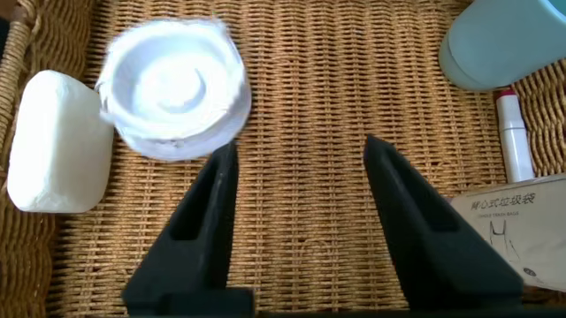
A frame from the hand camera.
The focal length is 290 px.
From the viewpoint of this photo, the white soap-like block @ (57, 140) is 161 millimeters away.
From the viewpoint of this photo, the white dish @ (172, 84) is 200 millimeters away.
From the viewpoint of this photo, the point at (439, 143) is 244 millimeters away.
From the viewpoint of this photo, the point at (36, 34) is 178 millimeters away.
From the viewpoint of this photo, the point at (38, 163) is 153 millimeters away.
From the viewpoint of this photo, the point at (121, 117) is 190 millimeters away.
